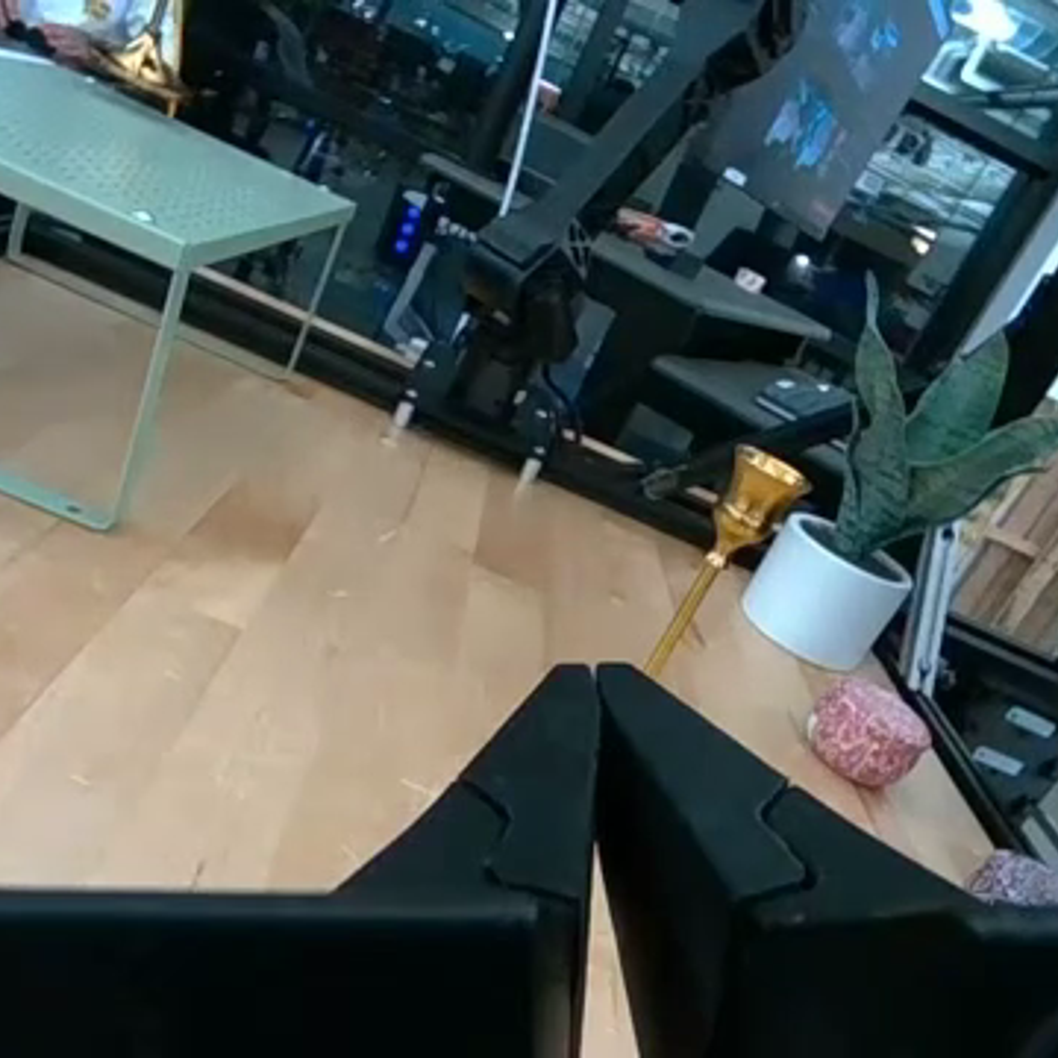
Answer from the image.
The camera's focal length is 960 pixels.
To be in the horizontal centre of the wrist-camera image, the pink patterned bowl seen at (865, 733) would need to be nudged to the left.
To sit at the horizontal centre of the frame, the gold candle stick holder seen at (768, 483) should move left.
The vertical direction in the picture that takes the pink patterned bowl seen at (865, 733) to the gold candle stick holder seen at (768, 483) is up.
